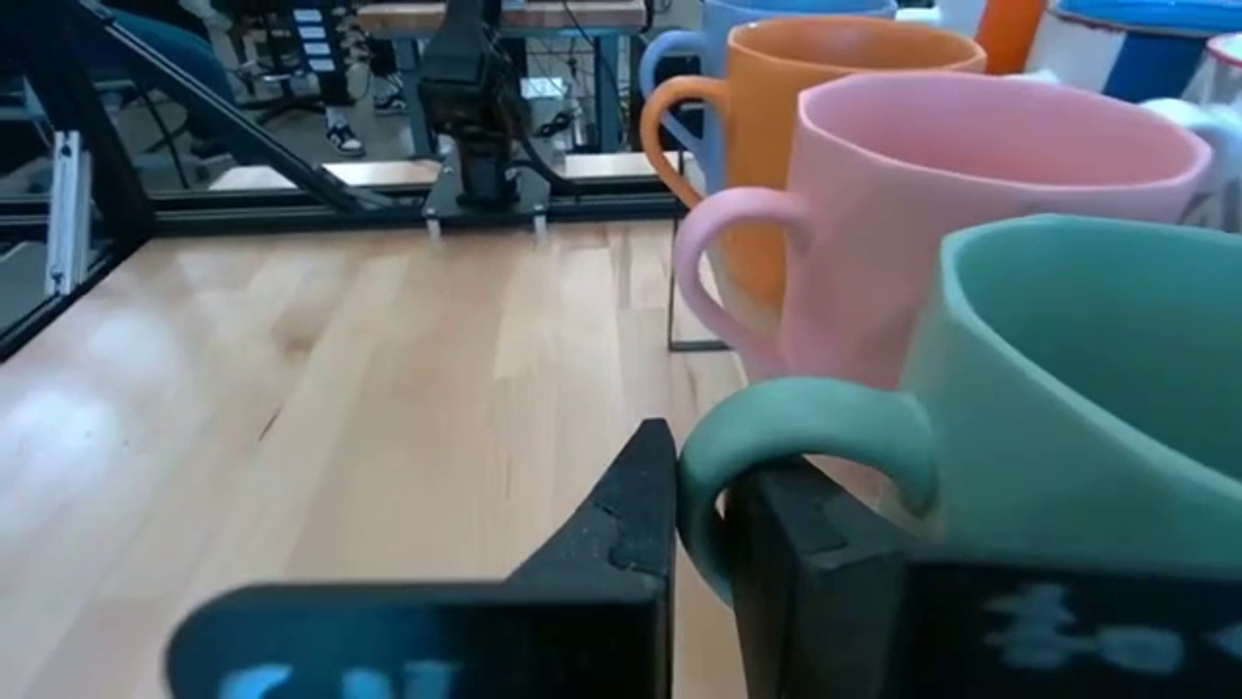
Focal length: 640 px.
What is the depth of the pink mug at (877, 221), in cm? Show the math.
Actual size ~ 12.0 cm
Edge pixels: (705, 322), (1094, 95)
Size in the image = sqrt((1094 - 705)**2 + (322 - 95)**2) = 450 px
Distance from the camera = focal length * actual size / size in the image = 640 * 12.0 / 450 = 17.1 cm
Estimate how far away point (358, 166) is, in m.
0.783
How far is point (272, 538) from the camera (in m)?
0.345
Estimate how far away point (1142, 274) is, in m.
0.114
